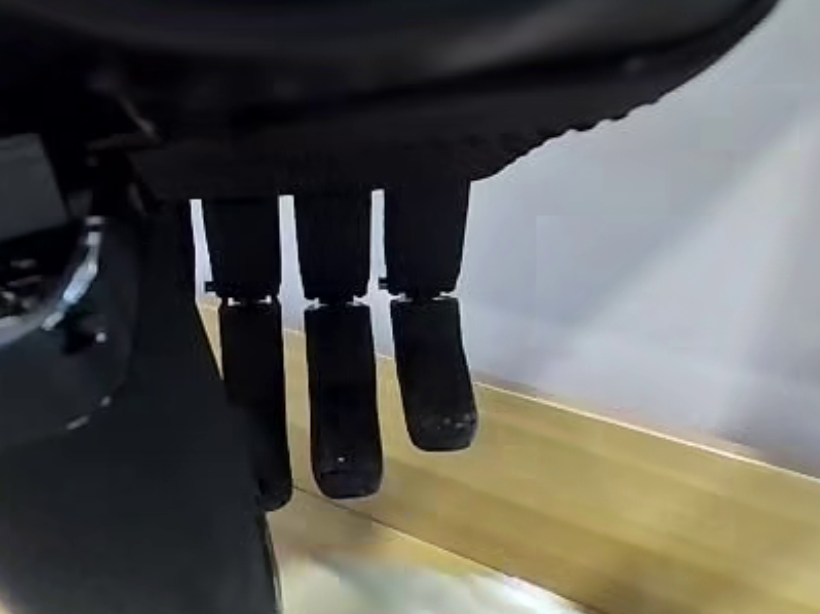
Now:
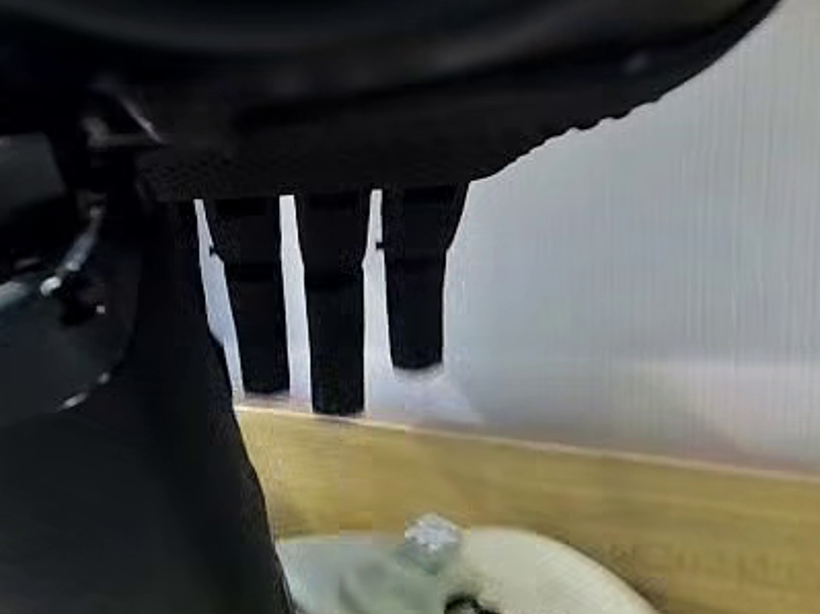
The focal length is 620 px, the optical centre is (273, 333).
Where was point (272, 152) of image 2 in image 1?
on the gripper
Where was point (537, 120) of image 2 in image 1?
on the gripper
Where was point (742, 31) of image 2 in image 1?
on the gripper
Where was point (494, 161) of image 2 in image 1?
on the gripper
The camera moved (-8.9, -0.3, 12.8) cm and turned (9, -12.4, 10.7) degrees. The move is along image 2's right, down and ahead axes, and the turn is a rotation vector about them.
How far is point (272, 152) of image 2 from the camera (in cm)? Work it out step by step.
Match in image 1: it moves with the camera, so can't triangulate
Depth ≈ 6.5 cm
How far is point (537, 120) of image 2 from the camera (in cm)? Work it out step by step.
Match in image 1: it moves with the camera, so can't triangulate
Depth ≈ 6.2 cm
